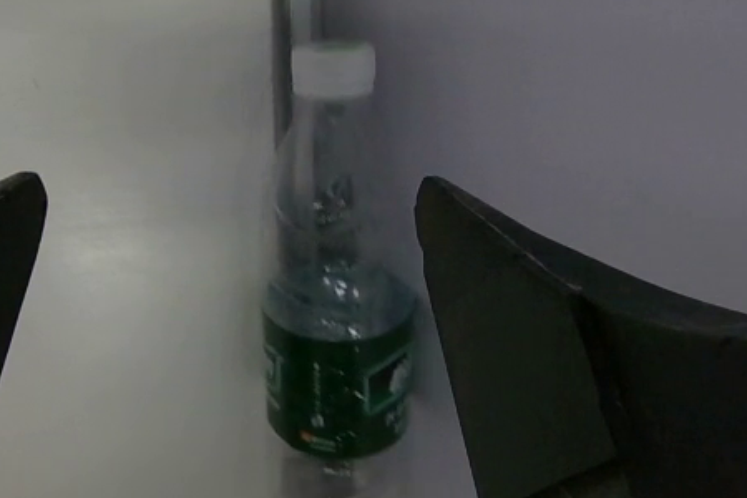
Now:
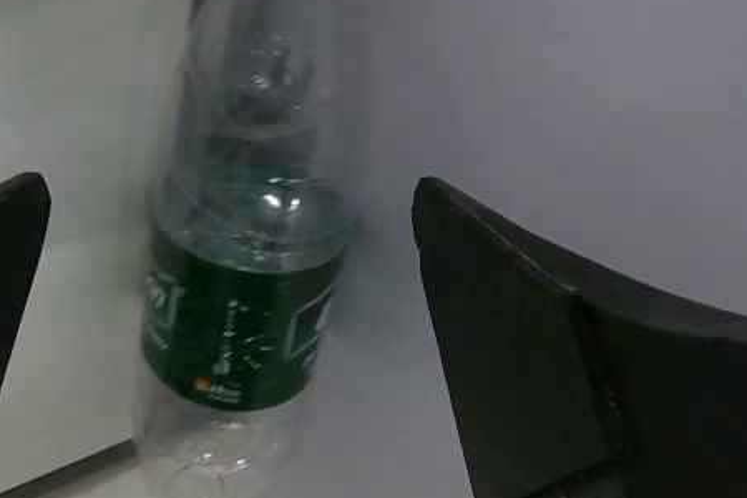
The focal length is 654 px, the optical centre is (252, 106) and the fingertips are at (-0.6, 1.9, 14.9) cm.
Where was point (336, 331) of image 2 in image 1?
[420, 401]
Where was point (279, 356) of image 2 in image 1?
[361, 411]
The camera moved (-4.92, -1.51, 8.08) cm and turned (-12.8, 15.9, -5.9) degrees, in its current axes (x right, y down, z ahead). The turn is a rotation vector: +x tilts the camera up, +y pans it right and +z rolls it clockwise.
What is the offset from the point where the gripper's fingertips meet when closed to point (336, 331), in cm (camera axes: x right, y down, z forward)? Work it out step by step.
In image 1: (420, 401)
Lens distortion: small
Without the rotation = (420, 401) rotated by (12.8, -15.9, 5.9) degrees = (209, 238)
Shift in x = 209 - 336 = -127 px
Pixels from centre = 209 - 252 = -43 px
Depth = (focal length · move right - pixels from centre · move ahead) / shift = (654 · (-4.92) - (-43) · 8.08) / (-127) = (-3217.68 - (-347.44)) / (-127) = -2870.24 / (-127) = 22.6 cm
Right of the camera = (x - centre x) · depth / focal length = (336 - 252) · 22.6 / 654 = 2.9 cm
Down from the camera = (y - centre y) · depth / focal length = (331 - 106) · 22.6 / 654 = 7.8 cm
Offset = (right, down, depth) - fingertips = (2.9, 7.8, 22.6) - (-0.6, 1.9, 14.9) = (3.5, 5.9, 7.7) cm
Would closing now pinch that exact spot? no
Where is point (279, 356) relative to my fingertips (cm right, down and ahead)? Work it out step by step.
In image 1: (361, 411)
Lens distortion: small
Without the rotation = (361, 411) rotated by (12.8, -15.9, 5.9) degrees = (154, 246)
Shift in x = 154 - 279 = -125 px
Pixels from centre = 154 - 252 = -98 px
Depth = (focal length · move right - pixels from centre · move ahead) / shift = (654 · (-4.92) - (-98) · 8.08) / (-125) = (-3217.68 - (-791.84)) / (-125) = -2425.84 / (-125) = 19.4 cm
Right of the camera = (x - centre x) · depth / focal length = (279 - 252) · 19.4 / 654 = 0.8 cm
Down from the camera = (y - centre y) · depth / focal length = (356 - 106) · 19.4 / 654 = 7.4 cm
Offset = (right, down, depth) - fingertips = (0.8, 7.4, 19.4) - (-0.6, 1.9, 14.9) = (1.4, 5.5, 4.5) cm
Would closing now pinch that exact spot? no
